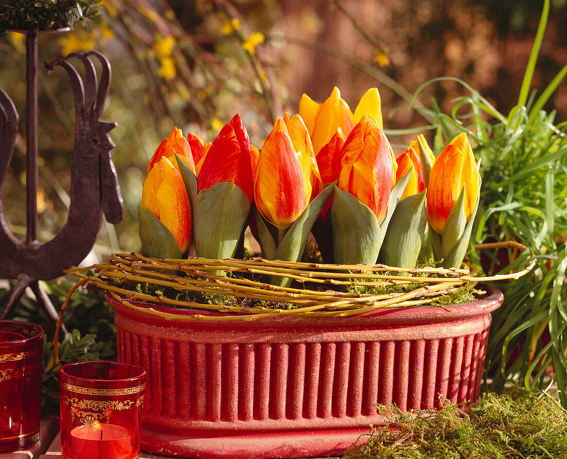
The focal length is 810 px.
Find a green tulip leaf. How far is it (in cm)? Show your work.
Location: (300, 233)
Edge pixels: (273, 283), (336, 180)
Size in the image = √((336 - 273)² + (283 - 180)²) = 121 px
Actual size ≈ 7.4 cm
Distance from the camera = focal length × actual size / size in the image = 810 × 7.4 / 121 = 49.5 cm
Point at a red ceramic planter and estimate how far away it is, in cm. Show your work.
Location: (296, 377)
Edge pixels: (149, 394), (483, 355)
Size in the image = √((483 - 149)² + (394 - 355)²) = 336 px
Actual size ≈ 20.4 cm
Distance from the camera = focal length × actual size / size in the image = 810 × 20.4 / 336 = 49.2 cm
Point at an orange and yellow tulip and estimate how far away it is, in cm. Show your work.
Location: (285, 172)
Edge pixels: (280, 227), (296, 114)
Size in the image = √((296 - 280)² + (227 - 114)²) = 114 px
Actual size ≈ 6.8 cm
Distance from the camera = focal length × actual size / size in the image = 810 × 6.8 / 114 = 48.3 cm
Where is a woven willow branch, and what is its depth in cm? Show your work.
Location: (270, 292)
Edge pixels: (69, 289), (532, 268)
Size in the image = √((532 - 69)² + (289 - 268)²) = 463 px
Actual size ≈ 27.3 cm
Distance from the camera = focal length × actual size / size in the image = 810 × 27.3 / 463 = 47.8 cm
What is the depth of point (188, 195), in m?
0.510
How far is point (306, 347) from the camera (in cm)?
49.0
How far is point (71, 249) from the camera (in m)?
0.575
